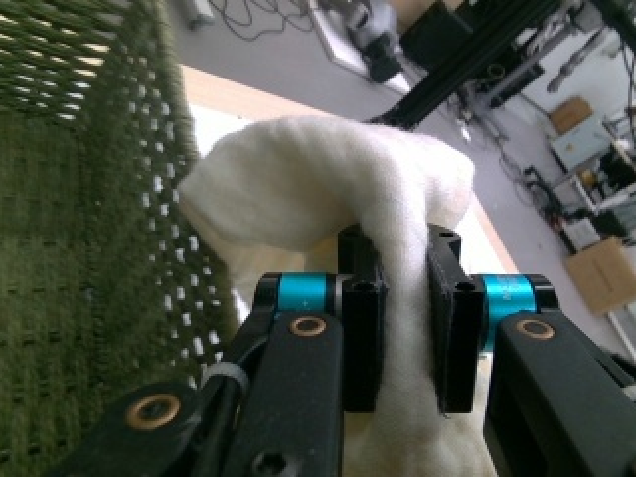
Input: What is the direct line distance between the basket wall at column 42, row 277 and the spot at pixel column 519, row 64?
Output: 12.3 ft
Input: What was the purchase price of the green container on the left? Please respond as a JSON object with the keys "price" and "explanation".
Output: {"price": null, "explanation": "The purchase price cannot be determined from the photo."}
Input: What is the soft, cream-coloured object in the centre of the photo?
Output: A piece of cloth
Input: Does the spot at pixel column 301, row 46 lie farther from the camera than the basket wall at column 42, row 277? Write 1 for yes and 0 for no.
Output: 1
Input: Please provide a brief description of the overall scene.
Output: A black gripper with blue bands holds a pale fabric item beside a green woven basket. Behind them are the edge of a light-coloured work surface and a grey floor with cables, cardboard boxes and assorted equipment.
